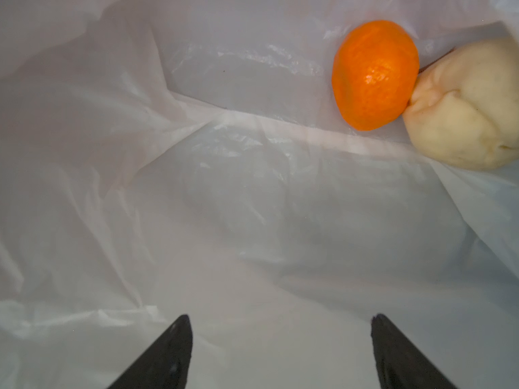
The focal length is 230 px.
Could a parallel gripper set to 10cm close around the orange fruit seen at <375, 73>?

yes

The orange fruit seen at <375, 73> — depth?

roughly 14cm

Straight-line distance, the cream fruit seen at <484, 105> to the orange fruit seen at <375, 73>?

roughly 6cm

